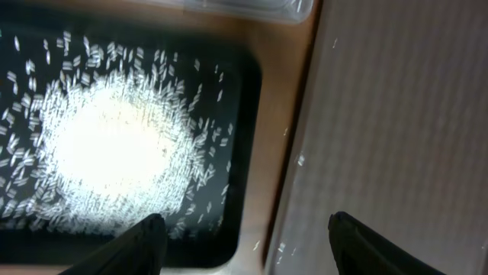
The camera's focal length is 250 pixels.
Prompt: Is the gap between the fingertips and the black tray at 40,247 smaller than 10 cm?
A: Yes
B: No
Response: B

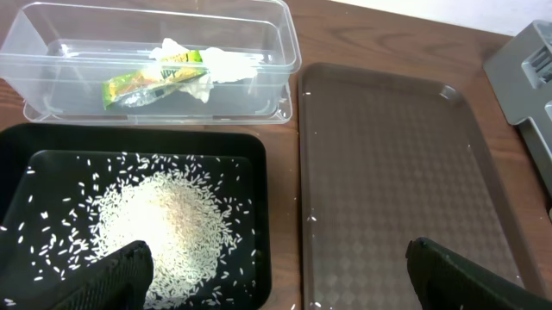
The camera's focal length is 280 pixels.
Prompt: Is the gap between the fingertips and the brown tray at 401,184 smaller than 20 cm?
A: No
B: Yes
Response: A

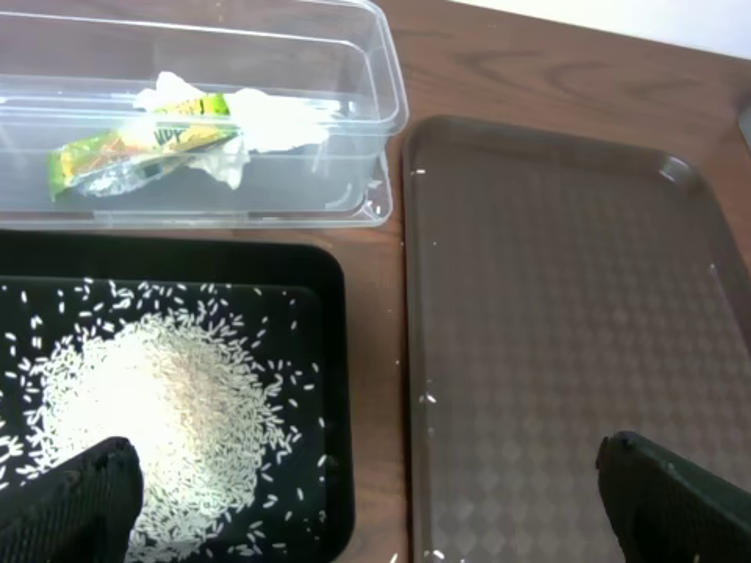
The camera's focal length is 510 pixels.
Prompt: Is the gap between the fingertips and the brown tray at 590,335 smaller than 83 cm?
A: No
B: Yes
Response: B

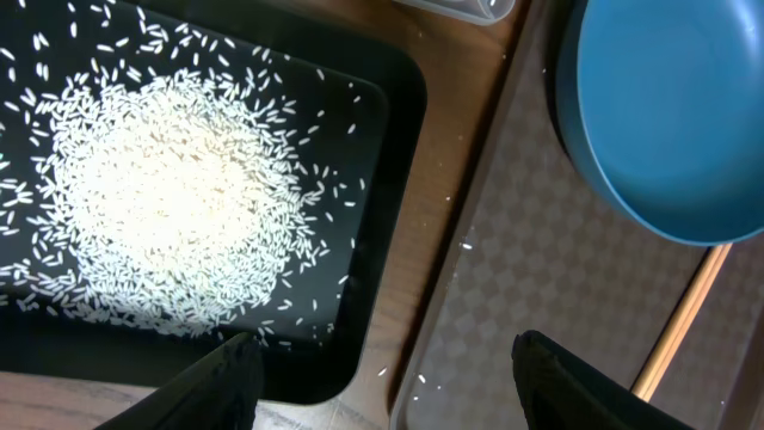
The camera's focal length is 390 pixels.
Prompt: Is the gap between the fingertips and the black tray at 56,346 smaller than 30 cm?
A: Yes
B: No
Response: A

